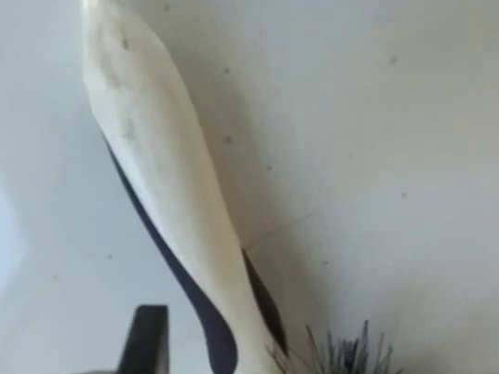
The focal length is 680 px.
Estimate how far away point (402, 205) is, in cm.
21.2
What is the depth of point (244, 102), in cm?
20.2
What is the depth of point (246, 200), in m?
0.214
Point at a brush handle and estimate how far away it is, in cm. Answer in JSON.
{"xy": [142, 107], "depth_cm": 18.4}
